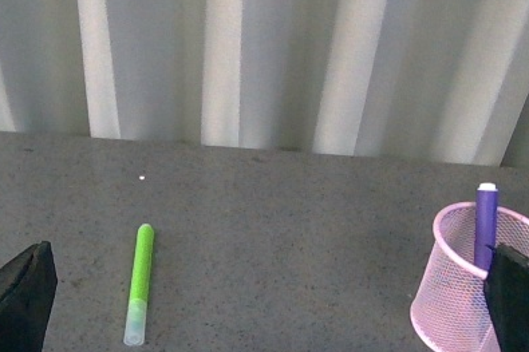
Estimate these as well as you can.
Forward distance along the tool axis, fingertips to the purple pen?
0.262m

Forward distance along the tool axis, fingertips to the green marker?
0.241m

What's the image-vertical offset of the green marker from the gripper's line in the wrist camera?
0.256m down

is the gripper right of the green marker
yes

